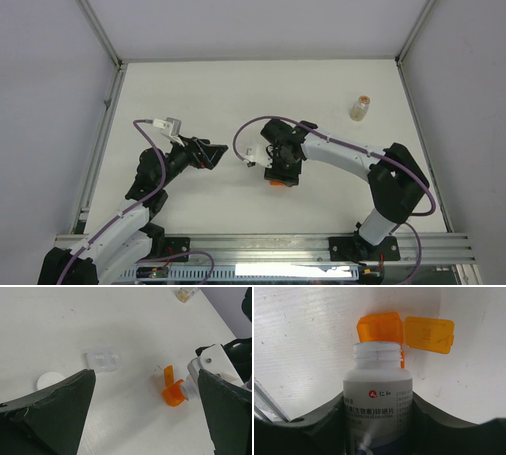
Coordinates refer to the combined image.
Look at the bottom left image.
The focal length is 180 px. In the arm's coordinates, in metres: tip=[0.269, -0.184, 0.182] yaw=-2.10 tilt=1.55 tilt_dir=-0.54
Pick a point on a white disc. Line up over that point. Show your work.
White disc: pixel (50, 379)
Spot straight below the gripper: (85, 423)
Gap right in the image ≈ -0.067 m
Gap up in the image ≈ 0.049 m
Image right, in the arm's axes = (cos(yaw), sin(yaw)) = (cos(-2.10), sin(-2.10)) = (-0.505, -0.863)
Image up, in the arm's axes = (-sin(yaw), cos(yaw)) = (0.863, -0.505)
Move = gap right · image right + gap up · image up = -0.067 · (-0.505, -0.863) + 0.049 · (0.863, -0.505) = (0.076, 0.033) m
Target = tip + move = (0.269, -0.184) + (0.076, 0.033) = (0.345, -0.151) m
Length of the move = √(0.076² + 0.033²) = 0.083 m
Already lined up (within 0.02 m)? 0.083 ≥ 0.02, so no
